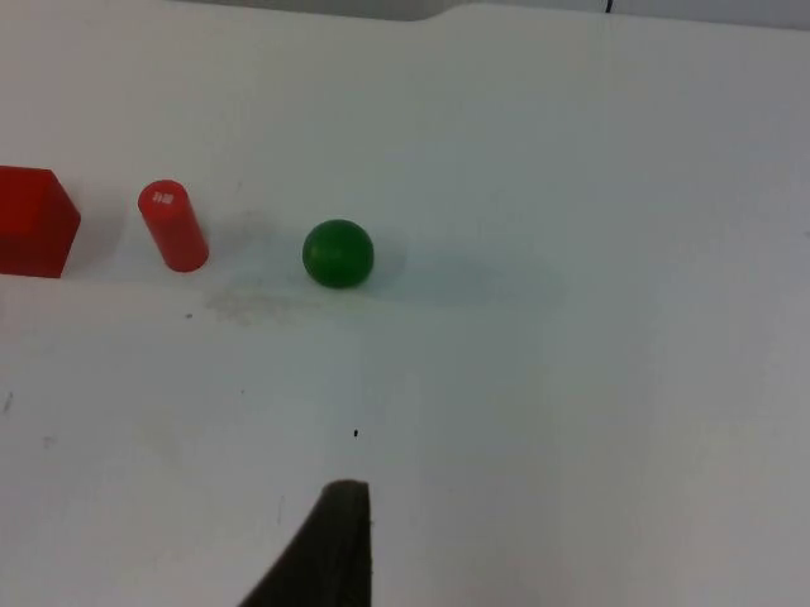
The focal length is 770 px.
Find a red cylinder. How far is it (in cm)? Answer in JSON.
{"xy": [172, 226], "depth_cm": 45.3}
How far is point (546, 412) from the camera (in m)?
0.452
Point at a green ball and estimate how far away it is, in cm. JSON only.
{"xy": [338, 252], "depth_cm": 46.3}
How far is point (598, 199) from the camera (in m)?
0.529
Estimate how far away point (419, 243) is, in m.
0.510
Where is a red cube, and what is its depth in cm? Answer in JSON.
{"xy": [32, 224], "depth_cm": 45.4}
